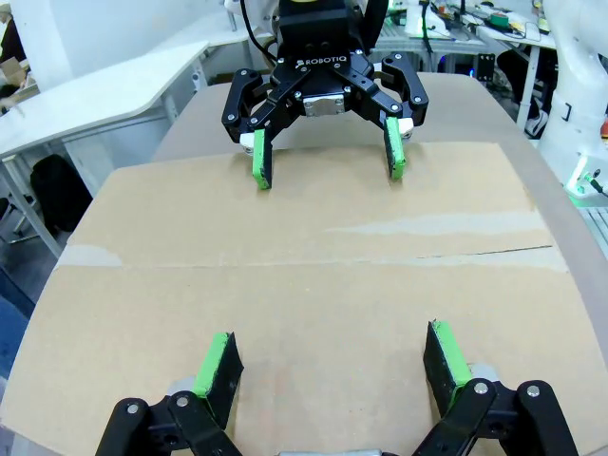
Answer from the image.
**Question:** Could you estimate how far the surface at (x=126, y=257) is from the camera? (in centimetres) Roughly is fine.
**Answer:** It's about 21 centimetres away.

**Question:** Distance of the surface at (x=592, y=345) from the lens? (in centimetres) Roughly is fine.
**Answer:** It's 13 centimetres away.

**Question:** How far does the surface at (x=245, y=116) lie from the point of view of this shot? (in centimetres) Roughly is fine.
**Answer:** About 26 centimetres.

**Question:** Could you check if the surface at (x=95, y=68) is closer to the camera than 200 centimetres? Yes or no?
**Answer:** Yes.

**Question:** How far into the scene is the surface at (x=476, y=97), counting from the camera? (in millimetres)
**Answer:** Looks like 550 millimetres.

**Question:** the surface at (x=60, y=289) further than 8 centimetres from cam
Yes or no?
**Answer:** Yes.

